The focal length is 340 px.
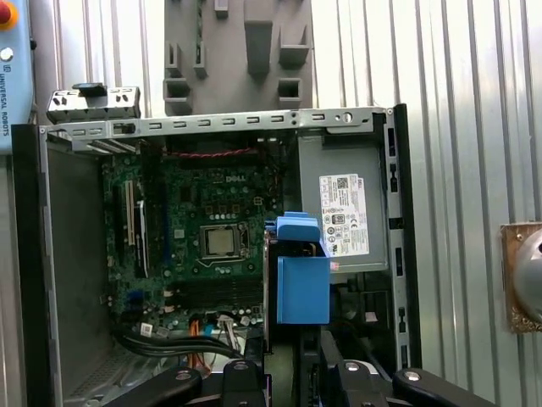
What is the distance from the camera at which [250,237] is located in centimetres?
45.5

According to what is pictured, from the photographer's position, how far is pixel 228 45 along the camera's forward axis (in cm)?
46.8

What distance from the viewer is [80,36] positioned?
1.537 ft

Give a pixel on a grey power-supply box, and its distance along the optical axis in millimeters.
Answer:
[347,216], 319 millimeters

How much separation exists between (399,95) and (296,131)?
9.73 inches

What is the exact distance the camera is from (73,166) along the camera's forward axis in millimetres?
371

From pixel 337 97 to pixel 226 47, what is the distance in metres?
0.172

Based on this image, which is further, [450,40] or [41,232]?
[450,40]

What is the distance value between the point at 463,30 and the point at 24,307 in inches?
25.24

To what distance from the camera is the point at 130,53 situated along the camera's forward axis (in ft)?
1.544

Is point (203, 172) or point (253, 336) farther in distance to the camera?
point (203, 172)

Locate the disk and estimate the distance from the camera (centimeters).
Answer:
[302,284], 12.3 centimeters

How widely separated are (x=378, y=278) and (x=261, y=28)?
282 mm

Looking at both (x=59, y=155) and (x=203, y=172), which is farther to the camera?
(x=203, y=172)

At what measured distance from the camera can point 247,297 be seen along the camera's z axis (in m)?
0.449

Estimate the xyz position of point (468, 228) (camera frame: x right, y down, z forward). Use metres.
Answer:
(0.288, 0.030, 0.485)

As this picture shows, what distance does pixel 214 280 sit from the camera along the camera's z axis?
45.2 cm

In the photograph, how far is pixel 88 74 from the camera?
0.468 meters

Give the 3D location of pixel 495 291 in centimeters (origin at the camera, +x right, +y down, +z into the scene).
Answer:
(32.9, 12.2, 48.5)
